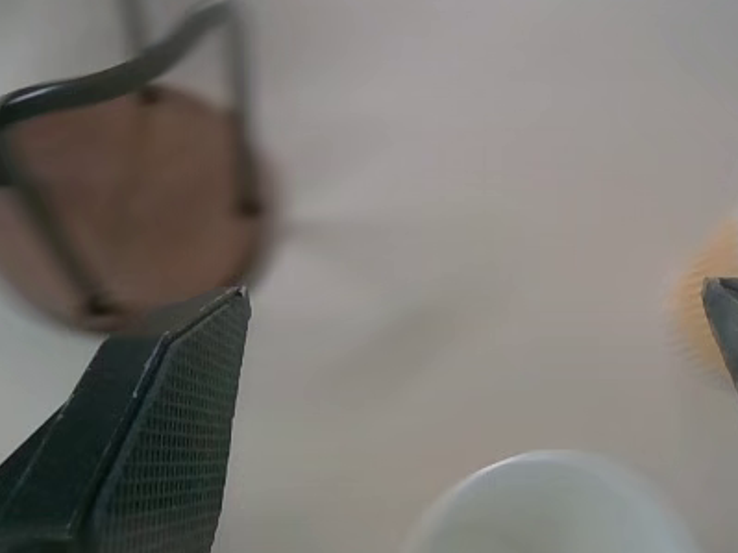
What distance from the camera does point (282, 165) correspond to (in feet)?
0.989

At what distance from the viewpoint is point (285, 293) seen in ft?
0.923

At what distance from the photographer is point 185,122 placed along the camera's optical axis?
0.295m

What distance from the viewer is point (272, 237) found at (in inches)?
11.38

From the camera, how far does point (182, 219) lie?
0.279 meters

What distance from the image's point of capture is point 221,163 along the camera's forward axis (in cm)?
29.1

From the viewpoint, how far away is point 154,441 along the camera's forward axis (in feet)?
0.230

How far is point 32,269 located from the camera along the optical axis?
26.3cm

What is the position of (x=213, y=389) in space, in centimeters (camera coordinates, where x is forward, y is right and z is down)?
(8.9, -1.8, 1.3)

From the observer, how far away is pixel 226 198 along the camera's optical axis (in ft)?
0.937

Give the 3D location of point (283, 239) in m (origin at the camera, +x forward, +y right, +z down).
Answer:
(0.290, -0.033, -0.015)
